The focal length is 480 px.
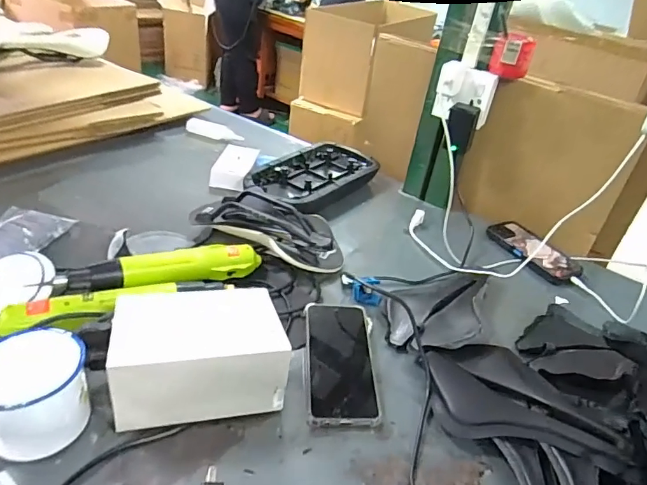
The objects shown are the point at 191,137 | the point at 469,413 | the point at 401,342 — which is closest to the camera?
the point at 469,413

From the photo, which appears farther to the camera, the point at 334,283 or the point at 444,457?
the point at 334,283

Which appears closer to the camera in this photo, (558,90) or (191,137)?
(558,90)

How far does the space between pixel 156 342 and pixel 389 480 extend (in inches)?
10.04

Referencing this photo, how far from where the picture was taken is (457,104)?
77.7 centimetres

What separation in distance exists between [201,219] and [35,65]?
657 mm

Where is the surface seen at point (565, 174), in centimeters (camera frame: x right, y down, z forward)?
(42.9, -12.0, 82.1)

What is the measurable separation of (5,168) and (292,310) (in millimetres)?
581

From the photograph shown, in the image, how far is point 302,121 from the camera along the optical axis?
2131 millimetres

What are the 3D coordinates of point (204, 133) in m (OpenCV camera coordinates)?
(-0.257, -0.236, 1.061)

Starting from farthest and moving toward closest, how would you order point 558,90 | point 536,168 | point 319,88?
1. point 319,88
2. point 536,168
3. point 558,90

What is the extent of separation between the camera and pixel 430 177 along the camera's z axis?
3.072ft

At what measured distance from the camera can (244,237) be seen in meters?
0.73

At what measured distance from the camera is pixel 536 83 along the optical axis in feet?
2.63

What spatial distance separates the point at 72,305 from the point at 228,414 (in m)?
0.21

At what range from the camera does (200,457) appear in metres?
0.46

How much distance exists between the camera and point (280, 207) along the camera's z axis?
0.72m

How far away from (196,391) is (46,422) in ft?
0.41

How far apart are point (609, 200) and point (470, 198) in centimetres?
25.0

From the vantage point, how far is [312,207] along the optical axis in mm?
823

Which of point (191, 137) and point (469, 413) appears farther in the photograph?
point (191, 137)

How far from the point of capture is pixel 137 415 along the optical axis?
1.465 feet

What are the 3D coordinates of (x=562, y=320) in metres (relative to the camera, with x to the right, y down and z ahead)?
(0.345, 0.112, 0.668)
